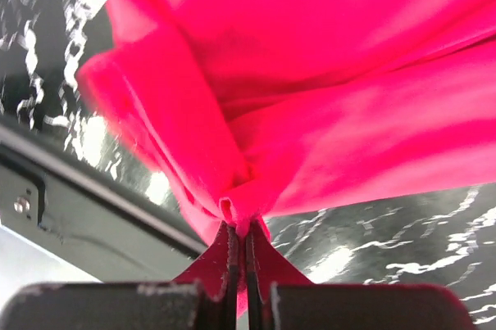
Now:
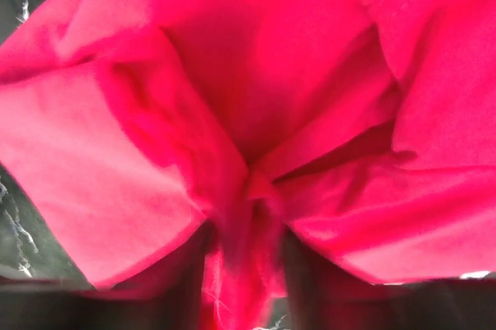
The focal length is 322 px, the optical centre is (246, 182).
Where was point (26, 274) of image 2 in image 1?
[110, 174]
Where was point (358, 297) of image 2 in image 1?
on the gripper
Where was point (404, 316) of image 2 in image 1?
on the gripper
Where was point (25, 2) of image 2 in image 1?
out of view
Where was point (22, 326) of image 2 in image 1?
on the gripper
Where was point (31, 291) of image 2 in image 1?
on the gripper
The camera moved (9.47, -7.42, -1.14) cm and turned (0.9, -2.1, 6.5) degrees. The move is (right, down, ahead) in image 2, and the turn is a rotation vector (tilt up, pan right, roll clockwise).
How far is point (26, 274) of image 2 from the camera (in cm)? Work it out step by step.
Match in image 1: (110, 174)
Lens distortion: small
Without the rotation = (110, 174) rotated by (-0.9, 2.1, -6.5) degrees = (124, 194)
Parallax in x = 124 − 26 = 98 px
Pixels from centre = 124 − 246 = -122 px
Depth = (focal length × move right − pixels from centre × move ahead) ÷ parallax = (322 × 9.47 − (-122) × (-1.14)) ÷ 98 = (3049.34 − 139.08) ÷ 98 = 2910.26 ÷ 98 = 29.7 cm
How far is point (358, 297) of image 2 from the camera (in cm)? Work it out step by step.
Match in image 1: it moves with the camera, so can't triangulate
Estimated depth ≈ 4.3 cm
